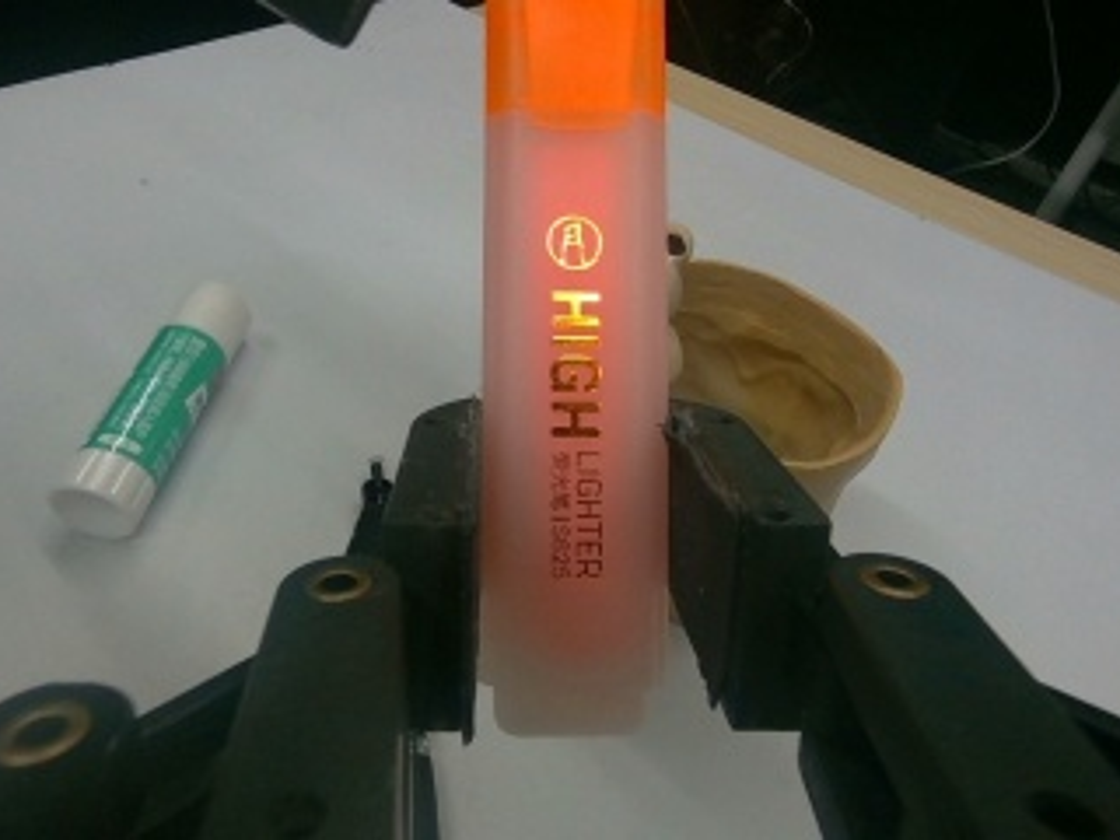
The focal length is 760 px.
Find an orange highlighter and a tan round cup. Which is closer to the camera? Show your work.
Orange highlighter: at (572, 547), depth ≈ 8.4 cm
Tan round cup: at (789, 365), depth ≈ 21.5 cm
Depths: 8.4 < 21.5
Closer to the camera: orange highlighter
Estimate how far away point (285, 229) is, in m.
0.345
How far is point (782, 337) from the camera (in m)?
0.212
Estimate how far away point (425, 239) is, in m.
0.346
